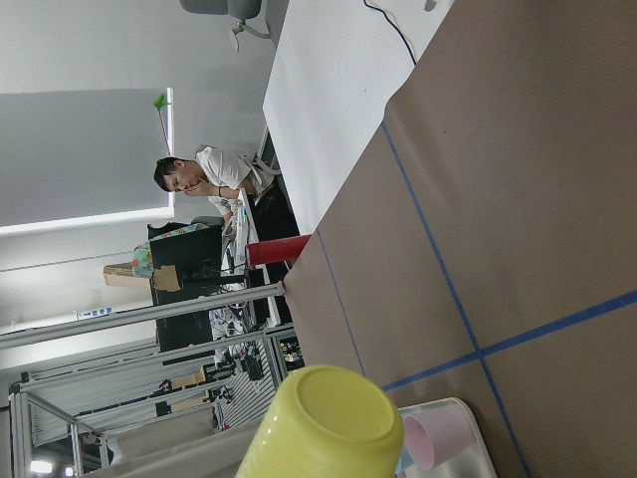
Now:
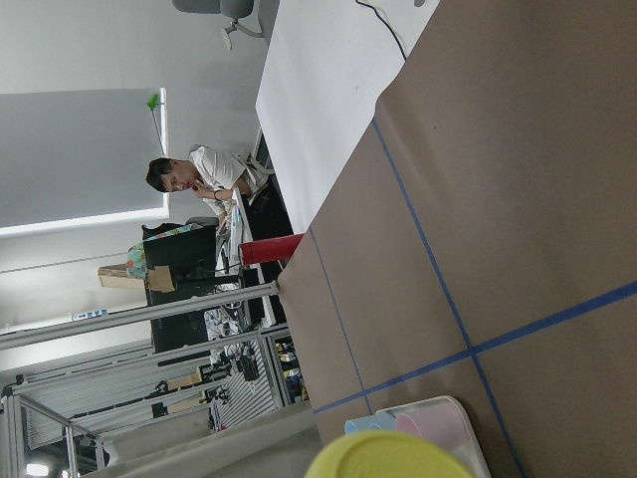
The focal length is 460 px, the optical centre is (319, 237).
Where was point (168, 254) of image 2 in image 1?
[174, 253]
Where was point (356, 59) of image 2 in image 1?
[365, 61]
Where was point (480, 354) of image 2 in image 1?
[488, 356]
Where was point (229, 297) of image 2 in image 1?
[235, 297]
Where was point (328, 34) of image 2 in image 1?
[337, 36]
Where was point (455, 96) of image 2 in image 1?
[465, 100]
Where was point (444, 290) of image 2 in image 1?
[452, 292]
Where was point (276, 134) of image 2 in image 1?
[283, 135]
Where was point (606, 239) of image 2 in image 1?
[616, 244]
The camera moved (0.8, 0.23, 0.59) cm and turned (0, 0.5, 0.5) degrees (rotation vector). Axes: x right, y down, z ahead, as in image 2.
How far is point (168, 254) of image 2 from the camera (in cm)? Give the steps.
Same point in image 1: (174, 253)
Lens distortion: small
Without the rotation = (174, 253) rotated by (0, -0.5, -0.5) degrees = (170, 254)
Parallax in x = 170 - 168 = 2 px, too small to triangulate
Depth ≈ 207.0 cm
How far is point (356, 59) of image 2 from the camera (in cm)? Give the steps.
Same point in image 1: (365, 61)
Lens distortion: small
Without the rotation = (365, 61) rotated by (0, -0.5, -0.5) degrees = (359, 61)
Parallax in x = 359 - 356 = 3 px, too small to triangulate
Depth ≈ 98.8 cm
